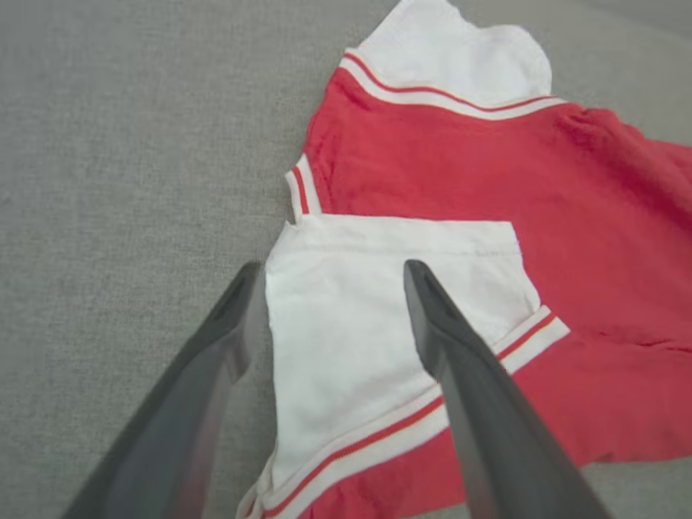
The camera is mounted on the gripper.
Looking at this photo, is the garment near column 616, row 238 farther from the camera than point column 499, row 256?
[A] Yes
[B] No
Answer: A
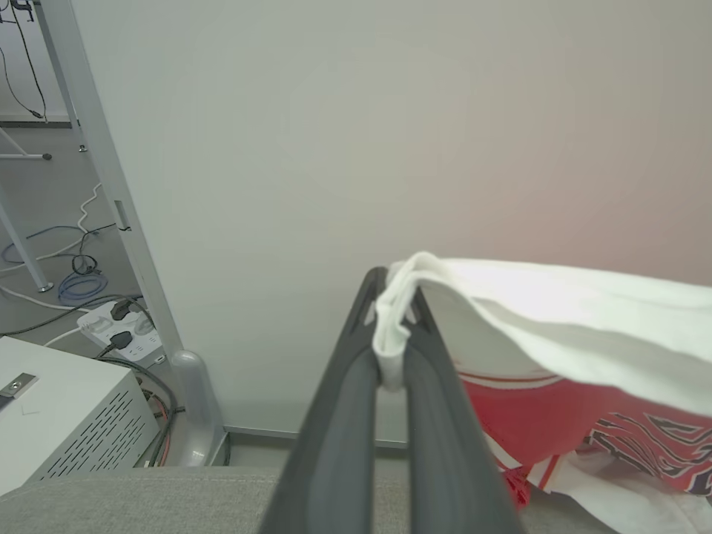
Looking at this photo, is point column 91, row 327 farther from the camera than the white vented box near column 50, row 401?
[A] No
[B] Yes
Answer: B
